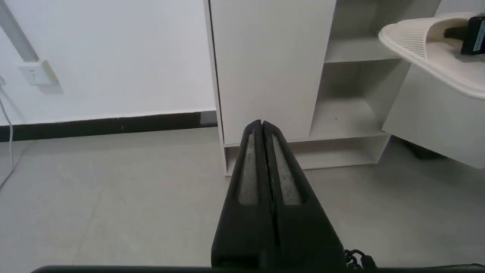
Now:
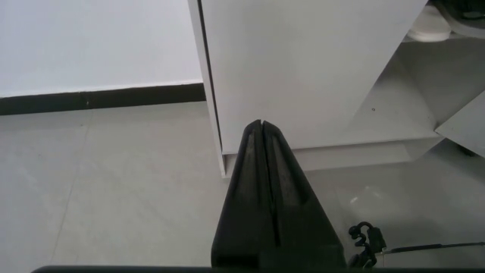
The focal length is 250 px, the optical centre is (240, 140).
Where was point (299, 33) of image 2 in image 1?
[267, 50]
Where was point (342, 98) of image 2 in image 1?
[302, 96]
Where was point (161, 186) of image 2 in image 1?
[177, 184]
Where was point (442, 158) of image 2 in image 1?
[402, 161]
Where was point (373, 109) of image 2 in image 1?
[335, 118]
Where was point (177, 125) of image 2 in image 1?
[190, 142]
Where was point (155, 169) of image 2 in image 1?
[172, 172]
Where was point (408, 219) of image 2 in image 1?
[377, 204]
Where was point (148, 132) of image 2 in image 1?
[167, 147]
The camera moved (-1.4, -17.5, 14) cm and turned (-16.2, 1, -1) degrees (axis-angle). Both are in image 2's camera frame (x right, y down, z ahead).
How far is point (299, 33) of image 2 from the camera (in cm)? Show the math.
Same point in image 1: (267, 50)
Lens distortion: small
Corrected for the turn = (267, 50) rotated by (16.2, -1, 1) degrees = (269, -41)
Shift in y = -41 − 33 = -74 px
Pixels from centre = -41 − 140 = -181 px
Depth = (focal length × move down − pixels from centre × move ahead) ÷ shift = (250 × (-17.5) − (-181) × 14) ÷ (-74) = (-4375 − (-2534)) ÷ (-74) = -1841 ÷ (-74) = 24.9 cm
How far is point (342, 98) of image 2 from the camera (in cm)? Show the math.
Same point in image 1: (302, 96)
Lens distortion: small
Corrected for the turn = (302, 96) rotated by (16.2, -1, 1) degrees = (305, 19)
Shift in y = 19 − 98 = -79 px
Pixels from centre = 19 − 140 = -121 px
Depth = (focal length × move down − pixels from centre × move ahead) ÷ shift = (250 × (-17.5) − (-121) × 14) ÷ (-79) = (-4375 − (-1694)) ÷ (-79) = -2681 ÷ (-79) = 33.9 cm
